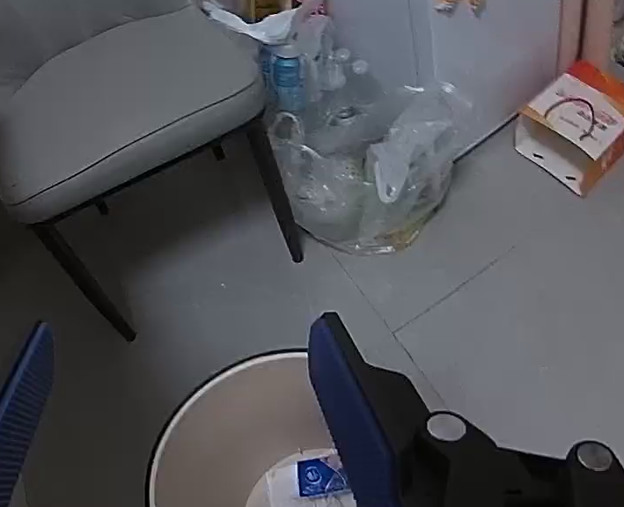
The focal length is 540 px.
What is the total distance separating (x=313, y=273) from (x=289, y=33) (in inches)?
17.96

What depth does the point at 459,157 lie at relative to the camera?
1.16 m

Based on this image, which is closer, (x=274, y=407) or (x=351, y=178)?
(x=274, y=407)

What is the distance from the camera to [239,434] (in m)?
0.56

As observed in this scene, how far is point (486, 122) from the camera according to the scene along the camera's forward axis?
110.0cm

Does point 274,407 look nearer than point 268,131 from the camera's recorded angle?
Yes

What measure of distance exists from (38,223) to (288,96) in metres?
0.49

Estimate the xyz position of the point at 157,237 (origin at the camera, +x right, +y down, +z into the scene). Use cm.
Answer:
(-34.1, -3.4, 116.9)

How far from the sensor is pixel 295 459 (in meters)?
0.66

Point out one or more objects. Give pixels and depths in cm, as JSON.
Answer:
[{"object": "white bin", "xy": [179, 471], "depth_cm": 48.2}]

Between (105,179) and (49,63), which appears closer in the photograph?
(105,179)

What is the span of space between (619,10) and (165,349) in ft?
4.25

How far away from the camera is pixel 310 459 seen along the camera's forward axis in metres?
0.65

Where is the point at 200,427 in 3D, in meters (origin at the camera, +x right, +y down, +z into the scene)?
(-0.101, 0.171, 0.501)

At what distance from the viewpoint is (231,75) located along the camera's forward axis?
0.75 meters

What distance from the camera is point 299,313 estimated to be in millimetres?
1012

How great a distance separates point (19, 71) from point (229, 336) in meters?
0.64

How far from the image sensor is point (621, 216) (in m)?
0.99
